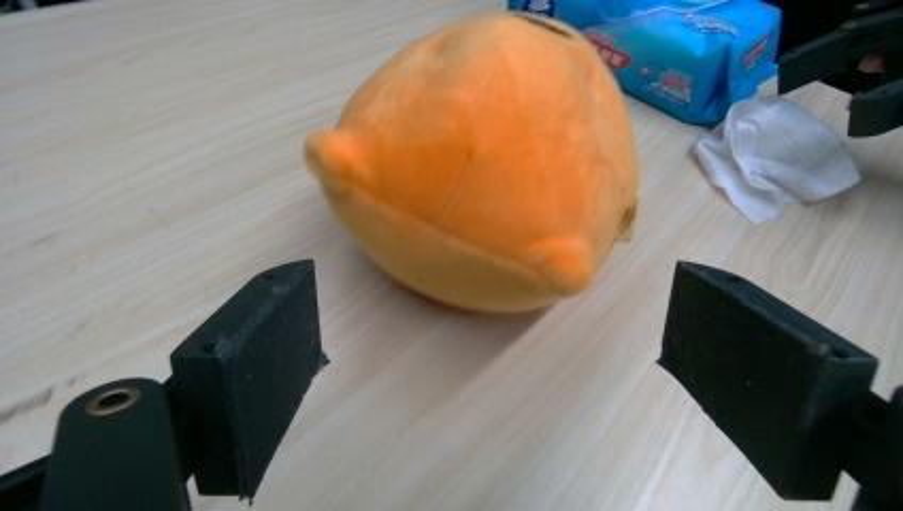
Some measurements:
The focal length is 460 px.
When the white textured cloth wipe is pulled away from the plush, which side of the white textured cloth wipe goes last, left or right?
Answer:
left
Say the white textured cloth wipe is blown leftward. Does it drift toward the middle or the edge of the image?
Answer:
the middle
